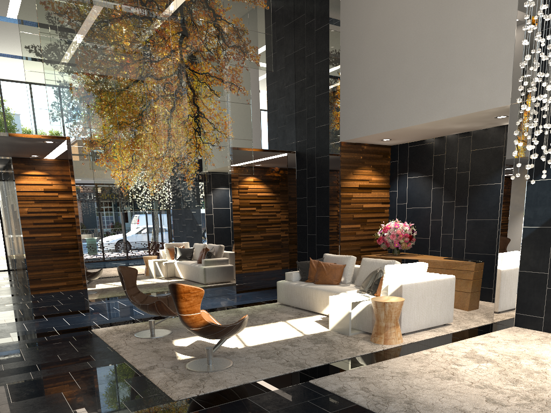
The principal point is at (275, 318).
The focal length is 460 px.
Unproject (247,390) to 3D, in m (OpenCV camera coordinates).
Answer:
(-0.25, 0.65, 4.15)

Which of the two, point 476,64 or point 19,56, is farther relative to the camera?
point 19,56

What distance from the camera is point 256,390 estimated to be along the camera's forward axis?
416cm

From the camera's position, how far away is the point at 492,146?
738cm

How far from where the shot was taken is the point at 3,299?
9357mm

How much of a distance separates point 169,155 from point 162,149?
0.46ft

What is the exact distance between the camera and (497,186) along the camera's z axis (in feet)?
24.3

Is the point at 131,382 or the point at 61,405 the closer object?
the point at 61,405

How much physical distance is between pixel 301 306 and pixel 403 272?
2.03m

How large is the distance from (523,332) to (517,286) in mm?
613

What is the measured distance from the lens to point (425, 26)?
6.63 meters

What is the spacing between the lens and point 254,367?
15.7ft

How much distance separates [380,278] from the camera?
6.24m

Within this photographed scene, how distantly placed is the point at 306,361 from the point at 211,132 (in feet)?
14.9

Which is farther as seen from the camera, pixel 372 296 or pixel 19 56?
pixel 19 56

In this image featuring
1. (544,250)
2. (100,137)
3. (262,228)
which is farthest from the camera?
(262,228)

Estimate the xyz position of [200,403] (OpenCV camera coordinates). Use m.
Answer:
(-0.63, 0.72, 3.90)

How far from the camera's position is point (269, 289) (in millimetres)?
9778

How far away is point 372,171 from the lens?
8945mm

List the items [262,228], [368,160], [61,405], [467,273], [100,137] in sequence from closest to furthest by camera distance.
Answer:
[61,405] → [100,137] → [467,273] → [368,160] → [262,228]

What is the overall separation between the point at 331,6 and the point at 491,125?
355cm

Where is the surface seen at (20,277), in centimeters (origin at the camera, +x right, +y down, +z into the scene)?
(-633, -100, 1153)

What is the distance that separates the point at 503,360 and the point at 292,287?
11.9 feet
